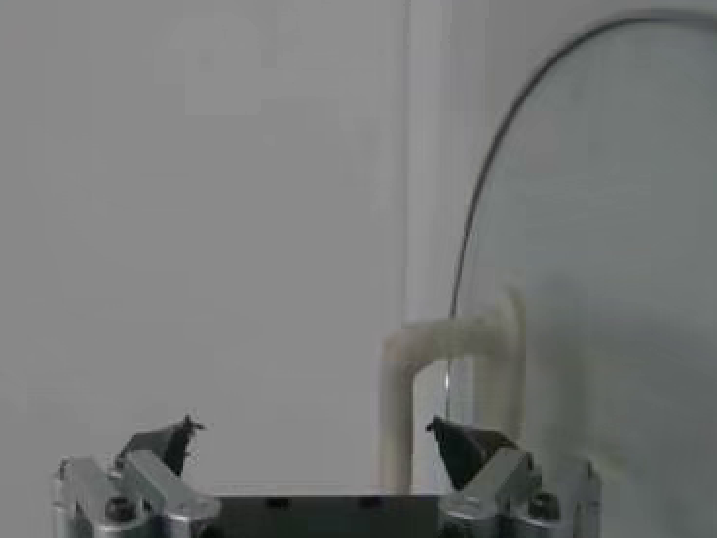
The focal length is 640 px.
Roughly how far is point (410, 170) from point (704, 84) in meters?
0.334

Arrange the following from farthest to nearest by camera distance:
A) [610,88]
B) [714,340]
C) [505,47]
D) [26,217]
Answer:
[26,217], [505,47], [610,88], [714,340]

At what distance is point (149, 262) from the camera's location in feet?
1.575

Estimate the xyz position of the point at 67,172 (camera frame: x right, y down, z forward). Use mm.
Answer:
(-222, -73, 465)

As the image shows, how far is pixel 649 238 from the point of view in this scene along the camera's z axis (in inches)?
7.65

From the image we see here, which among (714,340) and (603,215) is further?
(603,215)

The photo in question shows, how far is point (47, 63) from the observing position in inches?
18.05

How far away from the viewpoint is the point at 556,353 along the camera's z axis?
25.5cm

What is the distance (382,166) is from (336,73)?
80mm

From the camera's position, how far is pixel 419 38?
0.466 metres

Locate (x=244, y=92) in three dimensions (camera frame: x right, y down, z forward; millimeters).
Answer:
(-88, -134, 485)

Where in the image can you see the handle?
(398, 392)

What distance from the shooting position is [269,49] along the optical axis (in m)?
0.487

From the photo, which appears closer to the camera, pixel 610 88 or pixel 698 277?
pixel 698 277

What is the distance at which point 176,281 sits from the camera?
485 millimetres

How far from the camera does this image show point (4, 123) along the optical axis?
0.455 metres

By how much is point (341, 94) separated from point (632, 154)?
0.325 metres

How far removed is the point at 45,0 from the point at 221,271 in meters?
0.241
